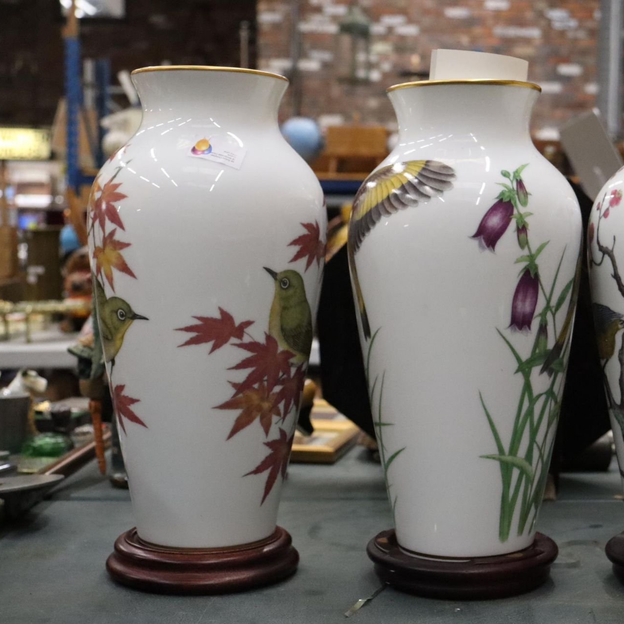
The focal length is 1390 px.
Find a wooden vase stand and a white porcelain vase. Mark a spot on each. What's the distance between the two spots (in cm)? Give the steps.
Wooden vase stand: pixel (201, 564), depth ≈ 90.2 cm
White porcelain vase: pixel (207, 302), depth ≈ 88.1 cm
Difference in the image plane ≈ 17.0 cm
Depth difference = 90.2 - 88.1 = 2.1 cm
Total distance = sqrt(difference in the image plane^2 + depth difference^2) = sqrt(17.0^2 + 2.1^2) = 17.1 cm
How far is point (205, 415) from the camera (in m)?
0.90
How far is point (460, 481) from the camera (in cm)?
89.1
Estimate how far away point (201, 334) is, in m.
0.88
